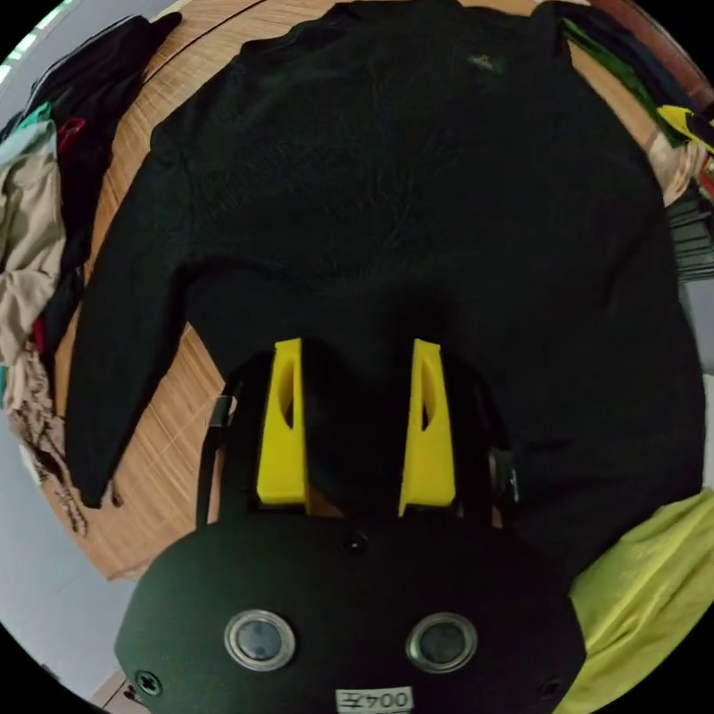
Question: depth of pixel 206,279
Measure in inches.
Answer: 8.8 in

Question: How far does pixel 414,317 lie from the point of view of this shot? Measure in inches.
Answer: 8.4 in

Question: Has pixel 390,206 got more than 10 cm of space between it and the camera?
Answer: Yes

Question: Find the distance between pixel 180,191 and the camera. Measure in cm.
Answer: 21.1 cm

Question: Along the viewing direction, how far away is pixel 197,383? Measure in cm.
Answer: 25.0 cm

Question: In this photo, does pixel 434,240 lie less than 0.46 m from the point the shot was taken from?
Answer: Yes

